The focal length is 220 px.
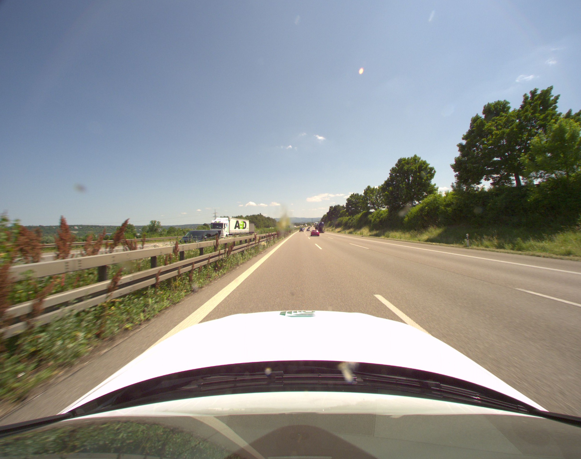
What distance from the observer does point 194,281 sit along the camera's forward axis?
5.87m

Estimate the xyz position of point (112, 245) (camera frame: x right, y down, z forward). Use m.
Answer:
(-3.41, 0.32, 4.06)

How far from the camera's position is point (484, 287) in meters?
5.65

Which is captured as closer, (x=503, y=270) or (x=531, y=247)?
(x=503, y=270)

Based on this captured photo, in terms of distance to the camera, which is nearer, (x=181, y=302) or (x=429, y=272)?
(x=181, y=302)

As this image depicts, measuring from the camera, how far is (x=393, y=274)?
7306 millimetres

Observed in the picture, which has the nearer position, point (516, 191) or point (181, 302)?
point (181, 302)

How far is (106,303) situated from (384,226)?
4881cm

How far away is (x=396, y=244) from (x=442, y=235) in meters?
9.75

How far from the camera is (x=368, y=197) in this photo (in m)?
66.0

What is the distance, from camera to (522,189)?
2109 centimetres

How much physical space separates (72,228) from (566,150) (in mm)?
27102

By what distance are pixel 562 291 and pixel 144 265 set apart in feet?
34.6

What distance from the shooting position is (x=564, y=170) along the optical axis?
15552 mm

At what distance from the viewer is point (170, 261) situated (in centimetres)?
549

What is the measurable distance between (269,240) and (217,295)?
51.8ft

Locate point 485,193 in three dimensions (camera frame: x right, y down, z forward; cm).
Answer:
(1989, -359, 2265)

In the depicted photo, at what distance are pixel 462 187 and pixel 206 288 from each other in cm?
2980

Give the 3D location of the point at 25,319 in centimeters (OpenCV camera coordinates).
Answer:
(-270, 91, 218)

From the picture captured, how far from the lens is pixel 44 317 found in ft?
7.44

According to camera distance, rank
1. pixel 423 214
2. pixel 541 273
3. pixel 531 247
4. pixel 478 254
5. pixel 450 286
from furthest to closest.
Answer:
pixel 423 214 → pixel 531 247 → pixel 478 254 → pixel 541 273 → pixel 450 286

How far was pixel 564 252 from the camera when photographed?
12.4 meters

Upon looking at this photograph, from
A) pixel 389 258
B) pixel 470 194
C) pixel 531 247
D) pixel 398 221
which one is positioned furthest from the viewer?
pixel 398 221
